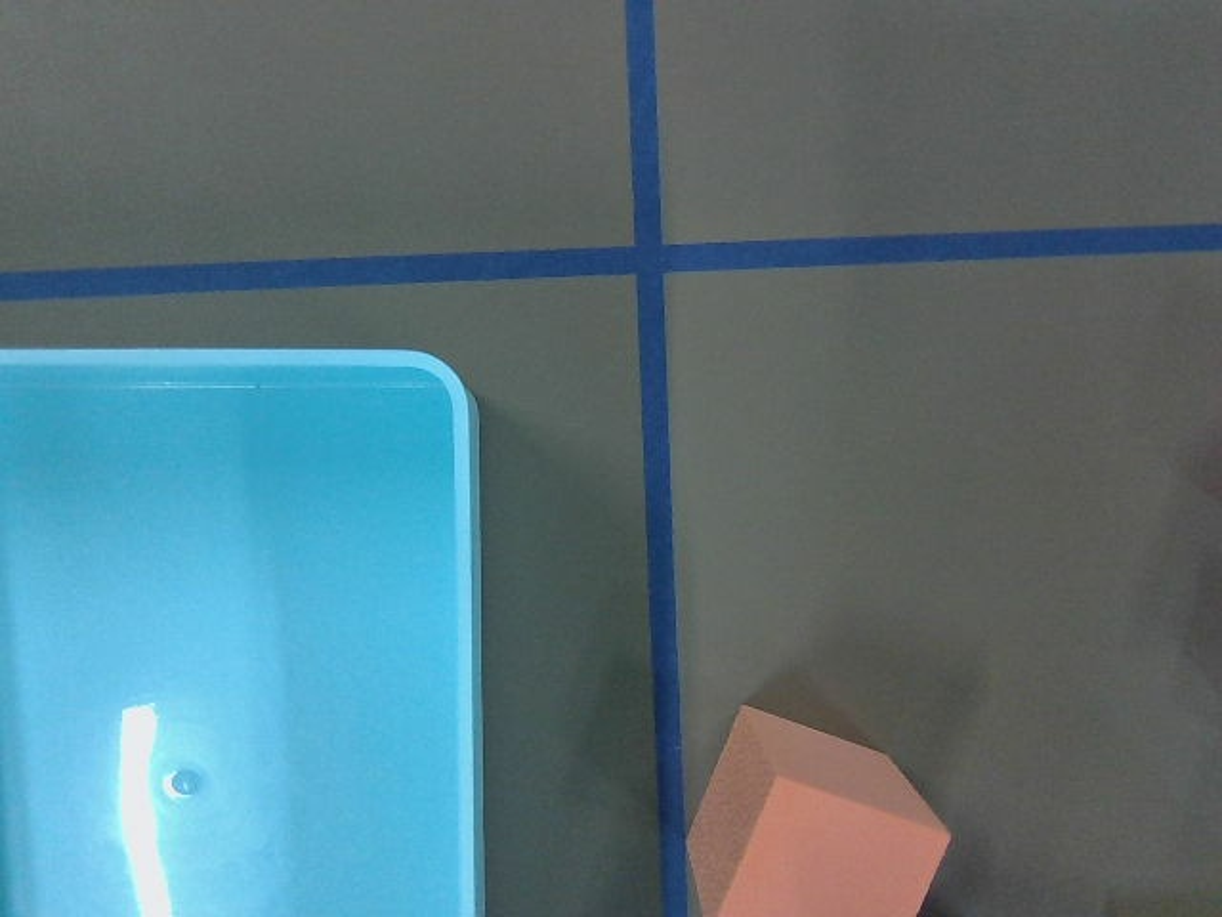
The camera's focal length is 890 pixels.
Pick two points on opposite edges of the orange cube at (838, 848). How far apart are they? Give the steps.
Physical size ≈ 8.9 cm
Edge pixels: (701, 801), (932, 881)
Apparent size = √((932 − 701)² + (881 − 801)²) = 244 px
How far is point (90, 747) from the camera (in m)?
0.34
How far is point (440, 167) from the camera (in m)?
0.32
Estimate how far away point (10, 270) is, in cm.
32.1
